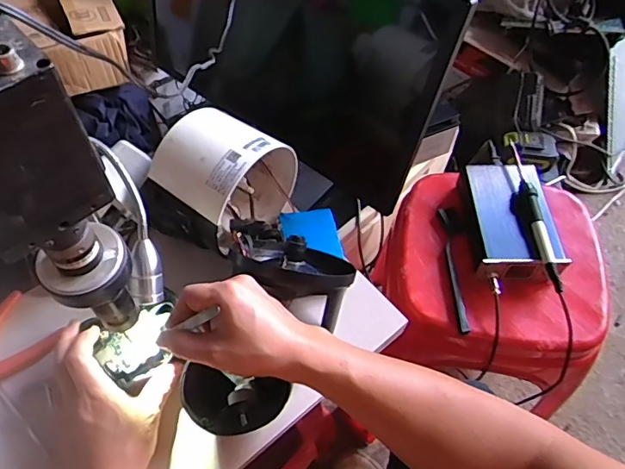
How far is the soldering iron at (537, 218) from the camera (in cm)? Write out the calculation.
Edge pixels: (511, 142), (560, 293)
Physical span across the line of sight ~ 19.7 cm
Span in pixels = sqrt((560 - 511)**2 + (293 - 142)**2) = 159 px
Focal length ~ 490 px
Depth = focal length * physical span / span in pixels = 490 * 19.7 / 159 = 60.7 cm
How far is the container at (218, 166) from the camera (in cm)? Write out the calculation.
Edge pixels: (161, 140), (285, 204)
Physical span across the line of sight ~ 15.9 cm
Span in pixels = sqrt((285 - 161)**2 + (204 - 140)**2) = 140 px
Depth = focal length * physical span / span in pixels = 490 * 15.9 / 140 = 55.6 cm
